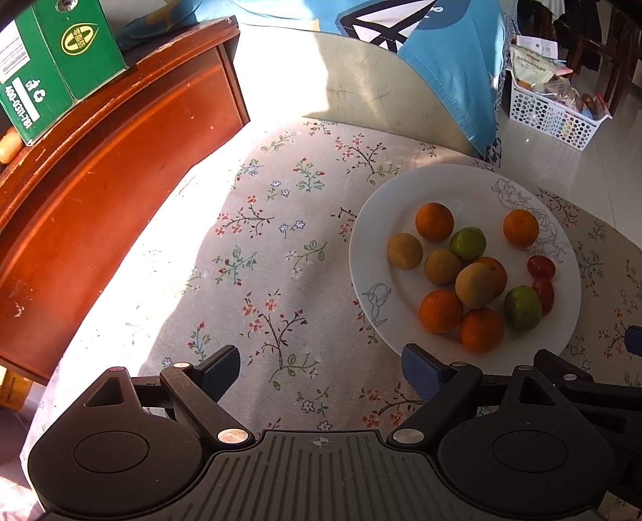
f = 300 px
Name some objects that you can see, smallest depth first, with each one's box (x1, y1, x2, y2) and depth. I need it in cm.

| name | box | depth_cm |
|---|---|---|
| orange fruit | [459, 307, 505, 353] | 17.0 |
| brown round fruit | [455, 263, 494, 309] | 17.2 |
| green lime | [504, 285, 542, 332] | 17.3 |
| red cherry tomato | [532, 278, 555, 315] | 18.2 |
| orange fruit | [419, 289, 463, 333] | 18.3 |
| orange fruit | [473, 256, 507, 298] | 19.0 |
| red cherry tomato | [527, 255, 556, 279] | 19.3 |
| brown round fruit | [424, 248, 463, 286] | 20.0 |
| green lime | [449, 227, 486, 262] | 20.3 |
| orange fruit | [503, 209, 539, 249] | 20.3 |
| white plate | [349, 165, 581, 374] | 21.1 |
| brown round fruit | [387, 233, 423, 269] | 21.3 |
| orange fruit | [415, 202, 454, 242] | 21.6 |

